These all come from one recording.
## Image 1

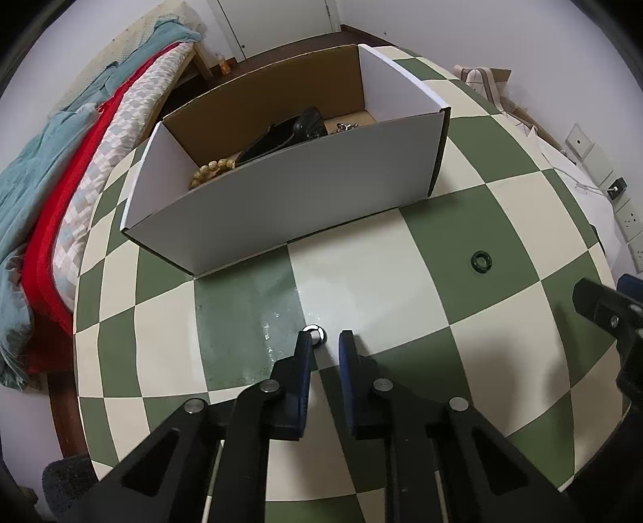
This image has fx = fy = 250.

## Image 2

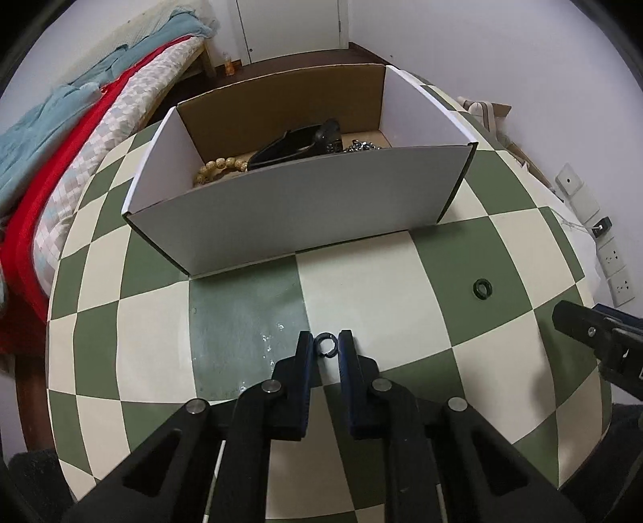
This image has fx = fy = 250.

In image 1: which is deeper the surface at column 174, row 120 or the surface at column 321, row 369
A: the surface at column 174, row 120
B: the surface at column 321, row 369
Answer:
A
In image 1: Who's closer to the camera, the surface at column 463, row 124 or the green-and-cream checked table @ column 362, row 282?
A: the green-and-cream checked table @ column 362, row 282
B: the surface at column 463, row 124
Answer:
A
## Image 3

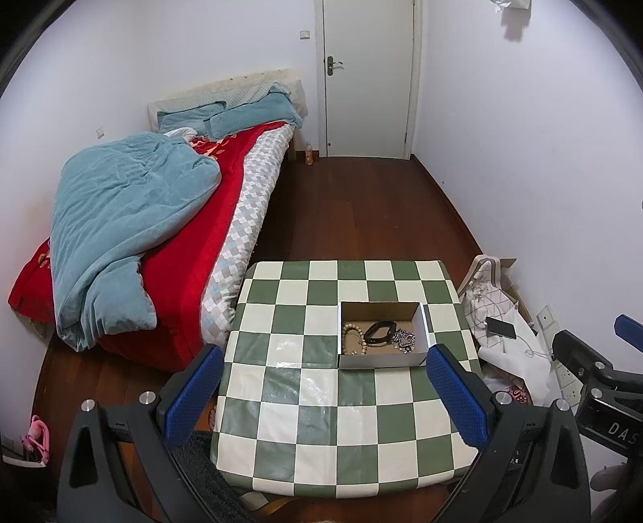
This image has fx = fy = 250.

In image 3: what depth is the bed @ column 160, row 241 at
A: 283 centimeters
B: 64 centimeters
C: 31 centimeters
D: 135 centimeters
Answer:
B
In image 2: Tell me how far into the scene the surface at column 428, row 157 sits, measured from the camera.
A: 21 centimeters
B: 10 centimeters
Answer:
B
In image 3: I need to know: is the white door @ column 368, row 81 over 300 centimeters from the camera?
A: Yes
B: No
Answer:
B
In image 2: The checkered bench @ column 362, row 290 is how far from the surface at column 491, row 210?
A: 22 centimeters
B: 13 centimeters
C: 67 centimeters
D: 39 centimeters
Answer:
B
